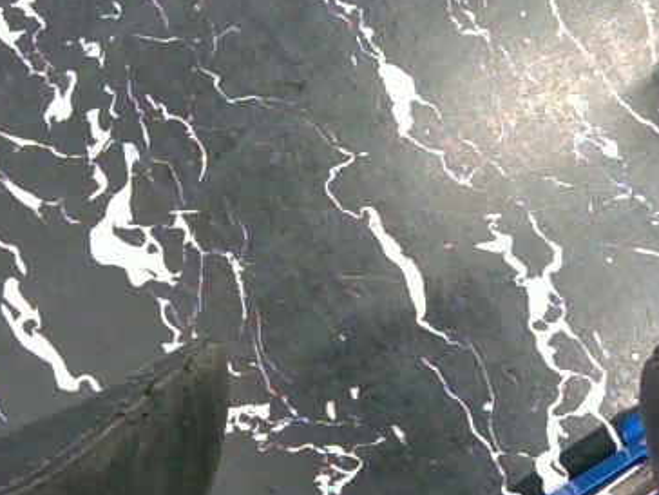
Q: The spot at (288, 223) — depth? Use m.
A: Roughly 0.32 meters.
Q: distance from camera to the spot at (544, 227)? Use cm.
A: The camera is 30 centimeters from the spot at (544, 227).
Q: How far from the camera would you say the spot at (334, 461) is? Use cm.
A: It's about 32 centimeters away.
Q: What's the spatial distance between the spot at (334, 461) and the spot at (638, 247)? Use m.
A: The distance is about 0.15 meters.
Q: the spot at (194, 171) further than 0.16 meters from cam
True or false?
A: true
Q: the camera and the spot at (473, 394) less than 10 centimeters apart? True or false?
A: false
